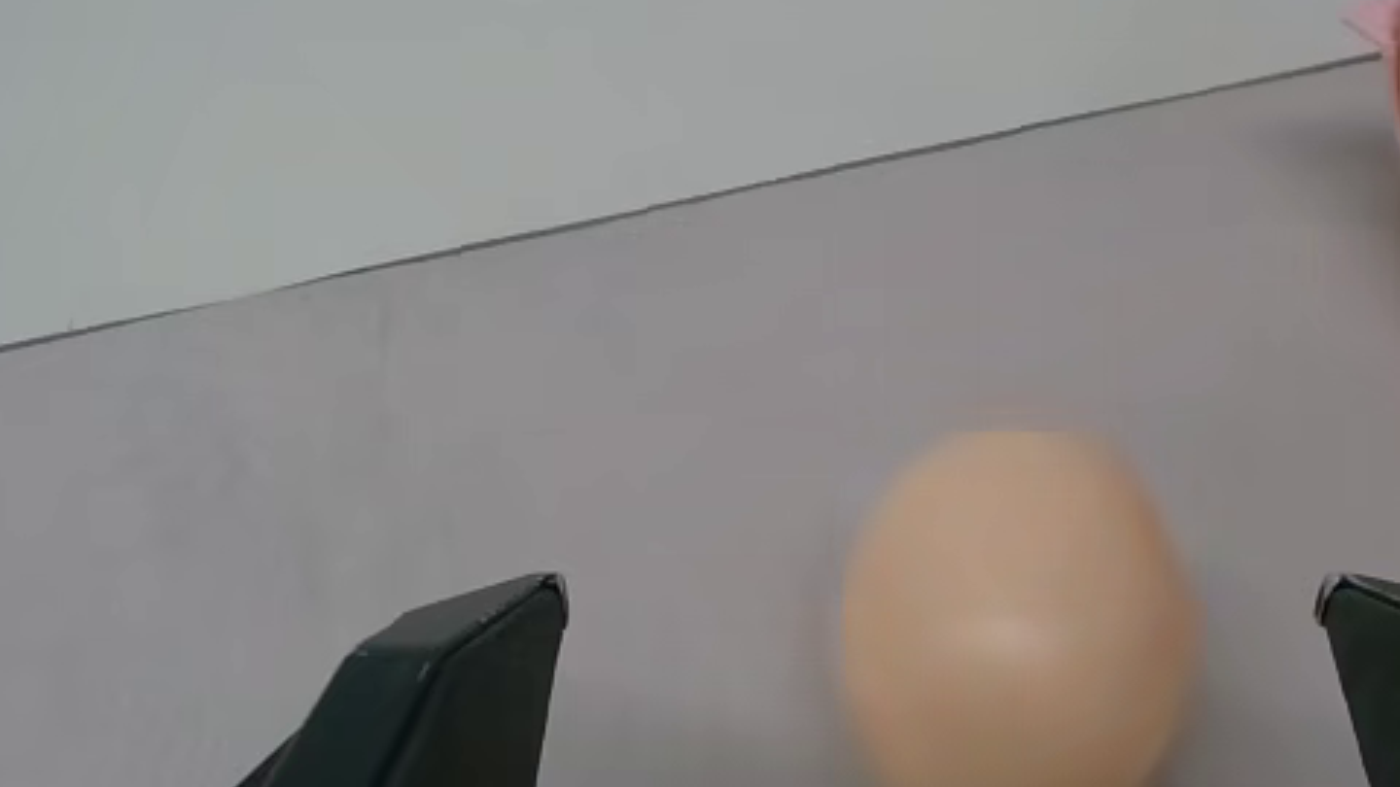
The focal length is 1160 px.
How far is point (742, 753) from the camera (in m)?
0.14
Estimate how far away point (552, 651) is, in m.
0.10
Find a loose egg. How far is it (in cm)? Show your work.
Pixel: (1019, 642)
Edge pixels: (841, 651), (1200, 651)
Apparent size = 1200 - 841 = 359 px
Real size ≈ 3.9 cm
Depth = focal length * real size / apparent size = 1160 * 3.9 / 359 = 12.6 cm
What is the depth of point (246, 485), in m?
0.17
